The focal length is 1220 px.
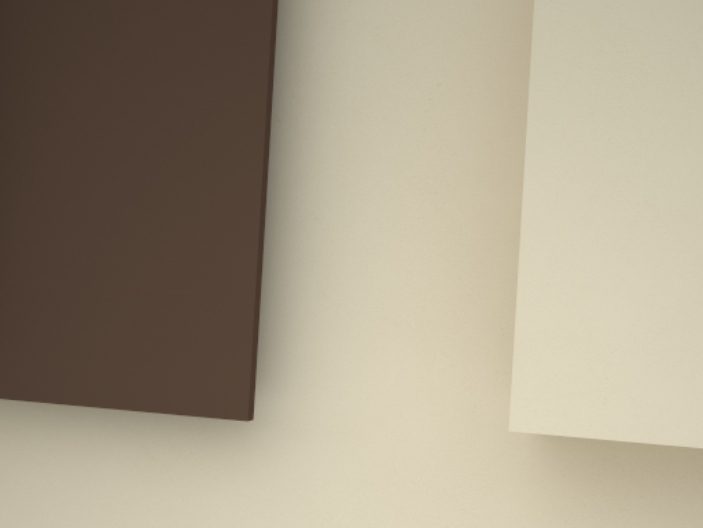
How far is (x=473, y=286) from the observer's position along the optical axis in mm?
3005

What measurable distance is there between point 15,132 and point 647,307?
5.57ft

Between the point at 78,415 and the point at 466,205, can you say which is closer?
the point at 466,205

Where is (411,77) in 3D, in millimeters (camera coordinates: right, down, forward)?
(151, -468, 3065)

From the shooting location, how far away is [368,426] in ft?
10.1

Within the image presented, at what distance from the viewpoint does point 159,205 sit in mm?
3118

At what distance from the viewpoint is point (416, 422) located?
304 centimetres

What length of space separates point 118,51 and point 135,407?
91 centimetres

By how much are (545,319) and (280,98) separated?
959 millimetres

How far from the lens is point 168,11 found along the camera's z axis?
10.2ft

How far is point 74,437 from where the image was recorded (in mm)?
3321

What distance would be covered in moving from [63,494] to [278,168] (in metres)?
1.05

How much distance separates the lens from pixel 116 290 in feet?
10.3

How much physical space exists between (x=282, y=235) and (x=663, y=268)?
1026 mm

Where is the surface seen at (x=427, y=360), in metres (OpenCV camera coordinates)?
(0.19, 0.24, 3.04)

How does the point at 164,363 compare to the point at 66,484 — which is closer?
the point at 164,363

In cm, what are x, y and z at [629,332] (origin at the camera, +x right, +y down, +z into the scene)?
(61, 15, 262)

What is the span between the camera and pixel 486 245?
300 cm

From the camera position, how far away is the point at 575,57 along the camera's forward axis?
105 inches

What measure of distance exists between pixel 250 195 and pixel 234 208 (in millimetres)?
53
